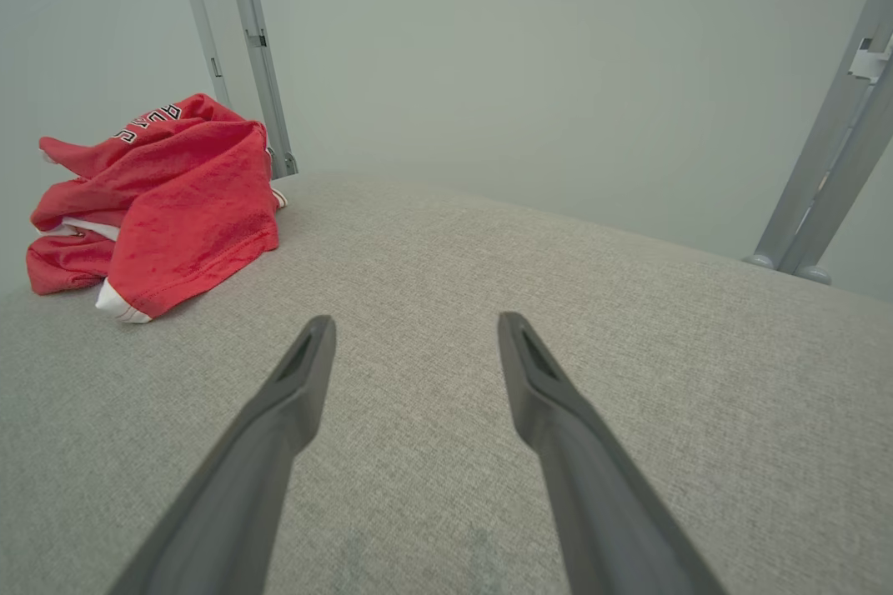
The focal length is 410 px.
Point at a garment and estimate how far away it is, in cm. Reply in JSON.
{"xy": [154, 225], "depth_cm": 30.2}
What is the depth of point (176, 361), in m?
0.253
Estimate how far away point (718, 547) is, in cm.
14.6
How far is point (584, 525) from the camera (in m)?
0.062
